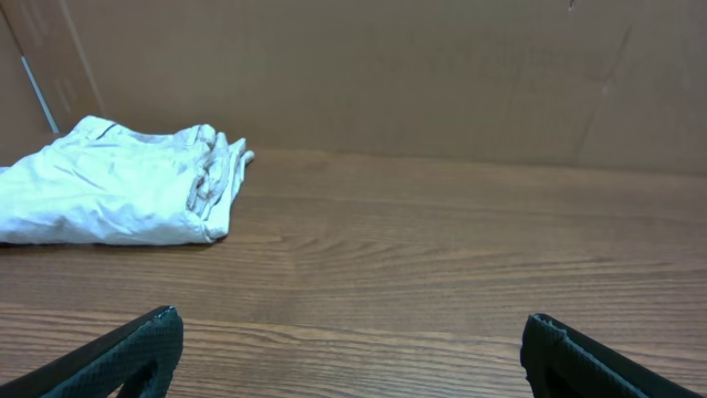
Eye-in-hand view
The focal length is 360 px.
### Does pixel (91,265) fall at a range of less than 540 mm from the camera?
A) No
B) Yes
B) Yes

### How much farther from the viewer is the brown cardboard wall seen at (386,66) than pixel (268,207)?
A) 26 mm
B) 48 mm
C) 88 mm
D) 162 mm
C) 88 mm

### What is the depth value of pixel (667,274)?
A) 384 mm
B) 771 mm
A) 384 mm

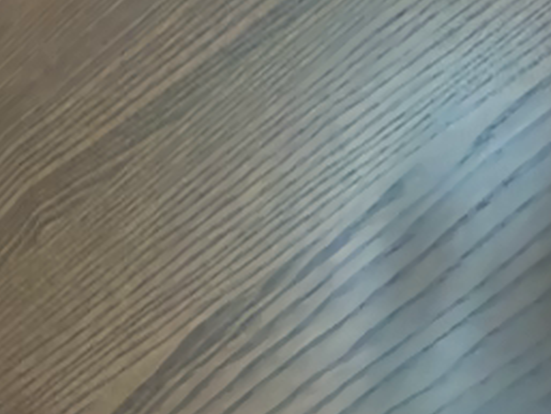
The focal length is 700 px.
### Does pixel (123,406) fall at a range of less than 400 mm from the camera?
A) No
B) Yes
B) Yes

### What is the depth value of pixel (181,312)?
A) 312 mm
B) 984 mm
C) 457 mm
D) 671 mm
A) 312 mm

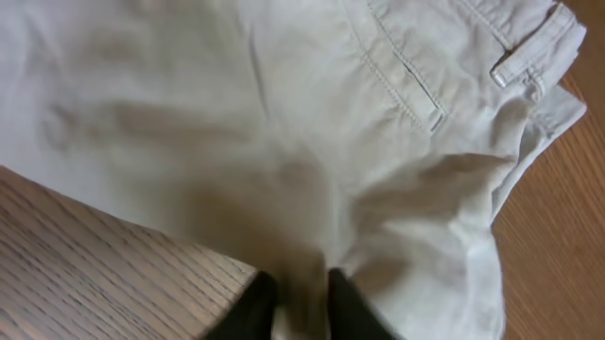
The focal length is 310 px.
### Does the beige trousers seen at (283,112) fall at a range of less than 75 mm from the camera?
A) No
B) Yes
A) No

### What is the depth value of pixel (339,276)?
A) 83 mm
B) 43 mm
A) 83 mm

